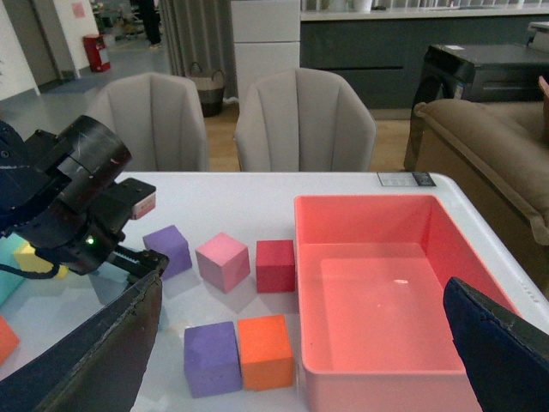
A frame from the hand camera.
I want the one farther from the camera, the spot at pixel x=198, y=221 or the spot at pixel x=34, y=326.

the spot at pixel x=198, y=221

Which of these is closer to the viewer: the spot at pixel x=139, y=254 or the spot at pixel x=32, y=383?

the spot at pixel x=32, y=383

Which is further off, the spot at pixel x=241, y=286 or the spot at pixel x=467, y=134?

the spot at pixel x=467, y=134

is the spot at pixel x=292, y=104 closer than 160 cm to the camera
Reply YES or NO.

YES

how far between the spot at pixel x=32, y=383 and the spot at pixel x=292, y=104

113.3 cm

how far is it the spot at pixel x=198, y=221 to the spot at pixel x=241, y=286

21.8 cm

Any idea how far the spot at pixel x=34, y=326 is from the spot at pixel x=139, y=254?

25.0 cm

